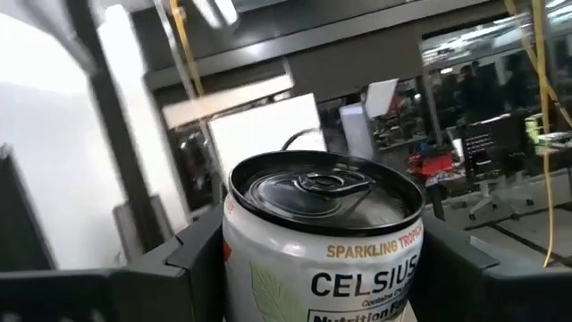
Estimate the distance between the camera and the spot at column 312, row 139. Roughly is fine.
Answer: 316 cm
Let me know the depth of the spot at column 235, row 87. Roughly is fine.
Answer: 331 cm
I want to know how far the spot at column 174, row 208 is from the camera. Roughly is fine.
Answer: 329 cm
What distance is the spot at column 228, row 216 from the camera at? Roughly is fine.
Answer: 8 cm
